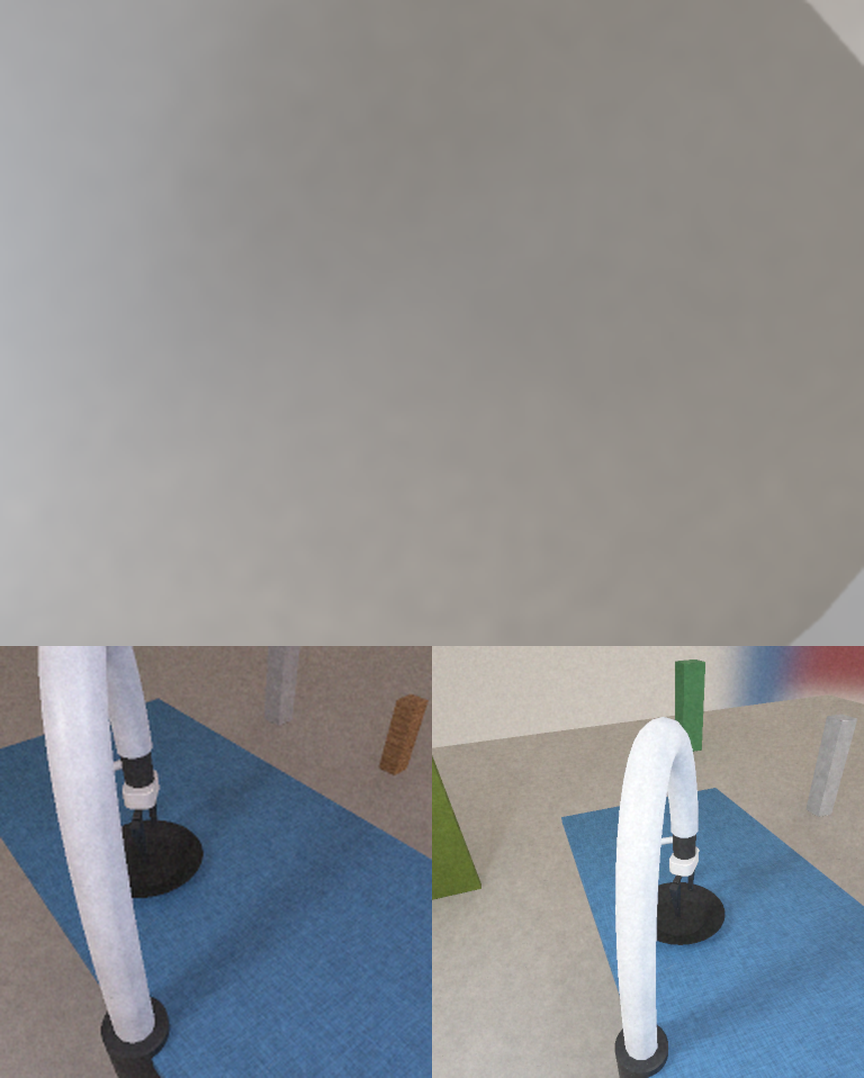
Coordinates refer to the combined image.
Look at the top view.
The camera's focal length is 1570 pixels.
**Question:** When you look at this picture and think about how far things are from the camera, which would you say is nearer, the surface at (x=448, y=528) or the surface at (x=843, y=128)?
**Answer:** surface at (x=843, y=128)

**Question:** Checking: how far is the surface at (x=583, y=355) from my camera right now in cm?
**Answer:** 16.6

**Question:** Please tell me the depth of the plate near (x=442, y=334) as seen from the camera. (Unit: cm)
**Answer:** 16.4

**Question:** Say how far the surface at (x=442, y=125) is from the plate near (x=442, y=334). (Unit: cm)
**Answer:** 2.4

**Question:** the depth at the surface at (x=589, y=460) in cm?
**Answer:** 17.4

**Question:** Give me the range from the camera to the surface at (x=442, y=125). (Unit: cm)
**Answer:** 15.0

**Question:** From the camera, how far is the surface at (x=36, y=228) in cm?
**Answer:** 15.5

